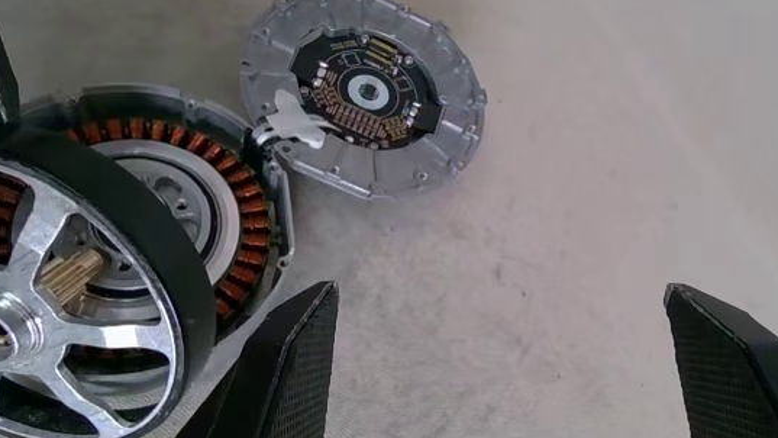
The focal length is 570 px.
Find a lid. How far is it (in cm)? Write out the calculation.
Position in the image: (364, 92)
Edge pixels: (250, 35), (475, 152)
Size in the image = sqrt((475 - 250)^2 + (152 - 35)^2) = 254 px
Actual size ≈ 8.9 cm
Depth = focal length * actual size / size in the image = 570 * 8.9 / 254 = 20.0 cm
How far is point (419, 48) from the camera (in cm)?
22.7
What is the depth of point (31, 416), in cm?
13.7
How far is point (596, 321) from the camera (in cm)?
23.9
